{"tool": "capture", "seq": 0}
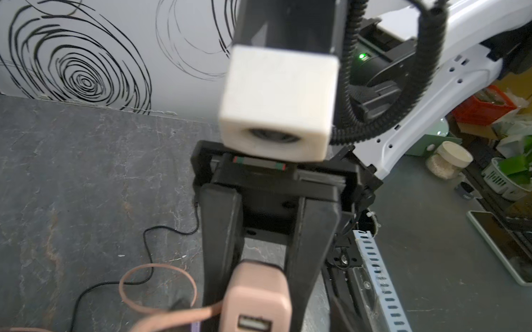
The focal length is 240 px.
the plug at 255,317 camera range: 0.085 m.
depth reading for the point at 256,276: 0.094 m.
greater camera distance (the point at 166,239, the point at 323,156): The point at 166,239.
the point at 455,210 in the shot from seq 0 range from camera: 0.598 m.
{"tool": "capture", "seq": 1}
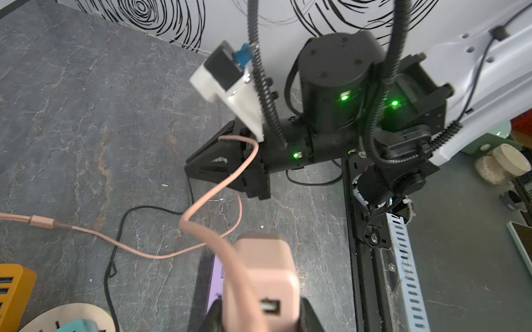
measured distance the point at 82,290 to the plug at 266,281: 0.303 m.
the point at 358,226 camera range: 0.420 m.
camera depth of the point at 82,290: 0.266 m.
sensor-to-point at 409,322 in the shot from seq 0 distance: 0.379 m.
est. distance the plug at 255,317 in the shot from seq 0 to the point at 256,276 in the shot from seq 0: 0.014 m.
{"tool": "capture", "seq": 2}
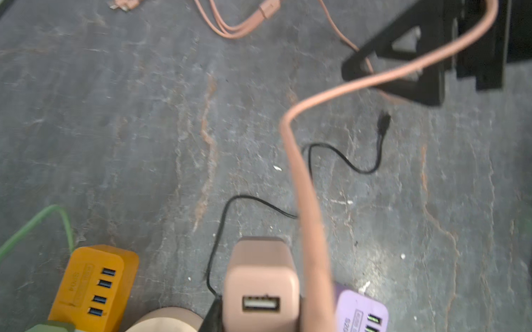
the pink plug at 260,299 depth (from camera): 0.072 m.
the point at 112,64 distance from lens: 0.287 m.
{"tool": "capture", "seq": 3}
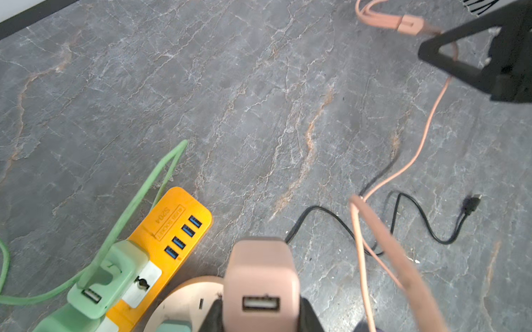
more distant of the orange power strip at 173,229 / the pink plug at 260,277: The orange power strip.
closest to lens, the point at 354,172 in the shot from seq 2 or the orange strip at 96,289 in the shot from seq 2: The orange strip at 96,289 in the shot from seq 2.
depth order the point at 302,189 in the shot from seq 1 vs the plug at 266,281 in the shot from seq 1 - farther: The point at 302,189 in the shot from seq 1.
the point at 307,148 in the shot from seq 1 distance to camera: 0.255 m.
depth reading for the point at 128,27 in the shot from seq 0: 0.508 m.
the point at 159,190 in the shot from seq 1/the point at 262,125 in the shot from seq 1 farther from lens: The point at 159,190 in the shot from seq 1.
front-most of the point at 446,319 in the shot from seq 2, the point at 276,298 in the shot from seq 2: The point at 276,298 in the shot from seq 2.
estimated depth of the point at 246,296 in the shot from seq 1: 0.072 m.
